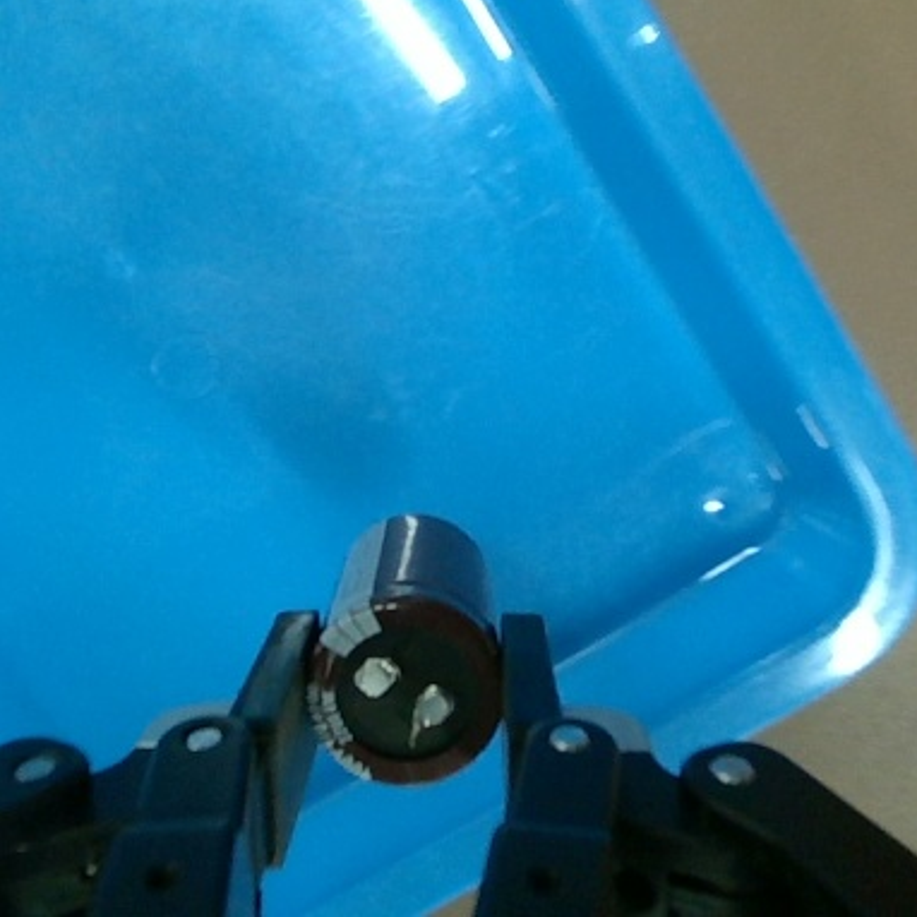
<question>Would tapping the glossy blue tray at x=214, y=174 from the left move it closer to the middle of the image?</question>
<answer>yes</answer>
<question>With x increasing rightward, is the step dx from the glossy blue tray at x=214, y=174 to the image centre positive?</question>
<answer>yes</answer>
